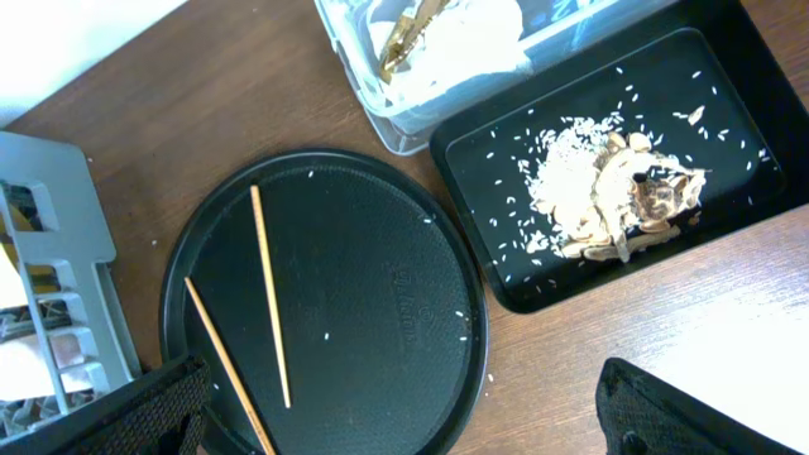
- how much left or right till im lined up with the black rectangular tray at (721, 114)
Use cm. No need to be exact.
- Right: 28 centimeters
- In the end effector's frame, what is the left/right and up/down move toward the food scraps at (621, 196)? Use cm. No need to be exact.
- Right: 19 centimeters, down: 5 centimeters
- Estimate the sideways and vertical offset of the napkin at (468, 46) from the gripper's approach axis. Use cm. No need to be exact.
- Right: 6 centimeters, up: 7 centimeters
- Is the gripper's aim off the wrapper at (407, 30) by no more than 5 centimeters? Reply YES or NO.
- NO
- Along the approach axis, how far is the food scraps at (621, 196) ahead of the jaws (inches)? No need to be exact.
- 11 inches
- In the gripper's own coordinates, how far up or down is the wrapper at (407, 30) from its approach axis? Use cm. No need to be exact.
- Up: 8 centimeters
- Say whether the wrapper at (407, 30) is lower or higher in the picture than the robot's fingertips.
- Higher
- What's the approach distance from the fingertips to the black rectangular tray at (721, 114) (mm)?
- 293 millimeters
